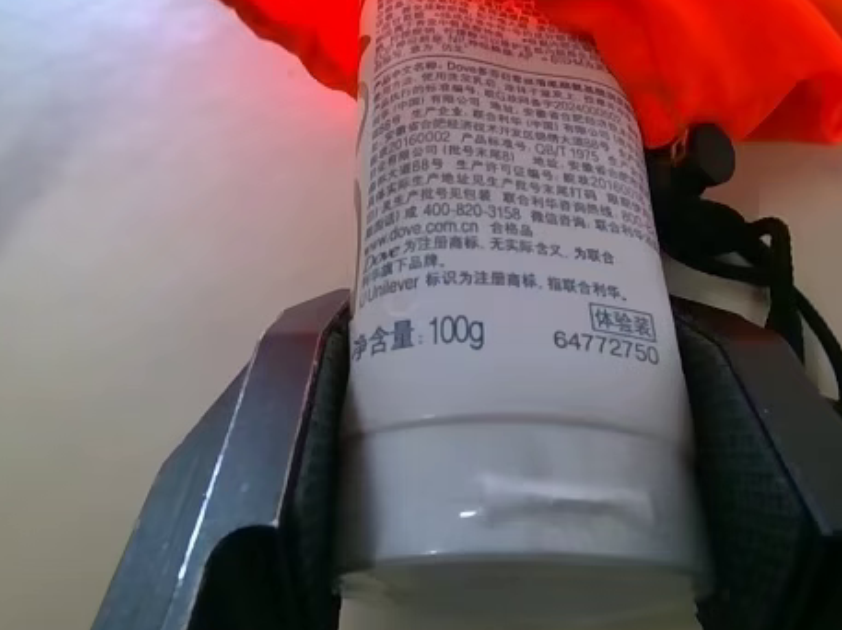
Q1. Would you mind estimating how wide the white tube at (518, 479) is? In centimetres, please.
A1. 3.5 centimetres.

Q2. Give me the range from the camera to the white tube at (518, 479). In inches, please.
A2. 2.6 inches.

